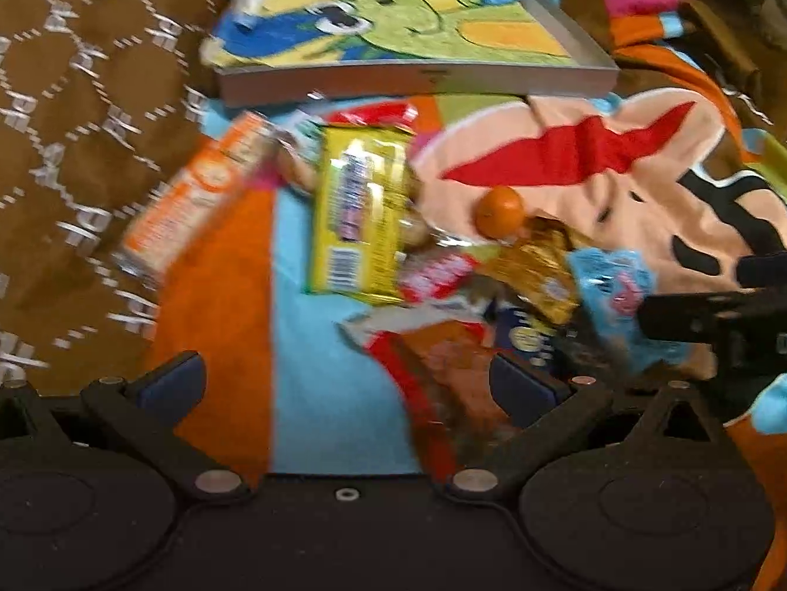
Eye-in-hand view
To put the orange-white cracker pack @ (219, 171) on the opposite side of the yellow pack @ (360, 203) in the camera's view, should it be moved left or right? Return JSON.

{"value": "right"}

From the camera's viewpoint, should the orange-white cracker pack @ (219, 171) be moved left or right to close the sideways gap to the yellow pack @ (360, 203)? Return JSON.

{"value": "right"}

